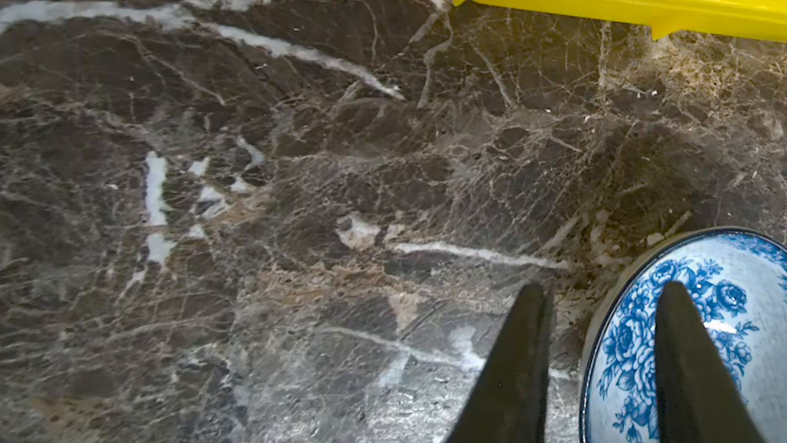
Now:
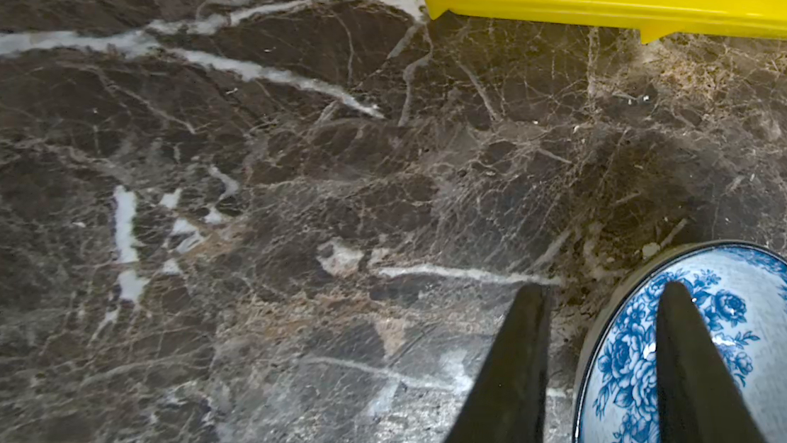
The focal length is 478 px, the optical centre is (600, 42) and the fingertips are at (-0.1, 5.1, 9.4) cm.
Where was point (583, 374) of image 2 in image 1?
[587, 357]
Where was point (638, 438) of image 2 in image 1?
[639, 421]
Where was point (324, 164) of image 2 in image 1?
[345, 141]
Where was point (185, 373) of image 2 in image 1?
[206, 335]
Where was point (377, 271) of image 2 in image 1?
[393, 247]
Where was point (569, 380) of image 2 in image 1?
[573, 362]
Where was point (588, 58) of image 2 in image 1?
[600, 51]
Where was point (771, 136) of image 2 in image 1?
[774, 135]
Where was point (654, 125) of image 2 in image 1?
[662, 120]
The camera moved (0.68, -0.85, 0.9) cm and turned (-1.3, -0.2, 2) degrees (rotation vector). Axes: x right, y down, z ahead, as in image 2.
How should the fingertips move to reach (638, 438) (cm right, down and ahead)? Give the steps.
Same point in image 1: (639, 421)
Lens distortion: small
Without the rotation = (639, 421) rotated by (1.3, 0.2, -2) degrees = (653, 402)
Shift in y = 402 - 438 = -36 px
Pixels from centre = 402 - 42 = 360 px
Depth = (focal length × move down - pixels from centre × move ahead) / shift = (478 × (-0.85) - 360 × 0.9) / (-36) = (-406.3 - 324) / (-36) = -730.3 / (-36) = 20.3 cm
Right of the camera ≈ 1.6 cm
Down from the camera ≈ 15.7 cm
From the fingertips = (right, down, depth) - fingertips = (1.6, 15.7, 20.3) - (-0.1, 5.1, 9.4) = (1.7, 10.6, 10.9) cm
Between the fingers? no
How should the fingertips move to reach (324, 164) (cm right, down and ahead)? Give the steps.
Same point in image 1: (345, 141)
Lens distortion: small
Without the rotation = (345, 141) rotated by (1.3, 0.2, -2) degrees = (352, 138)
Shift in x = 352 - 324 = 28 px
Pixels from centre = 352 - 600 = -248 px
Depth = (focal length × move right - pixels from centre × move ahead) / shift = (478 × 0.68 - (-248) × 0.9) / 28 = (325.04 - (-223.2)) / 28 = 548.24 / 28 = 19.6 cm
Right of the camera ≈ -11.4 cm
Down from the camera ≈ 4.7 cm
From the fingertips = (right, down, depth) - fingertips = (-11.4, 4.7, 19.6) - (-0.1, 5.1, 9.4) = (-11.3, -0.4, 10.2) cm
Between the fingers? no
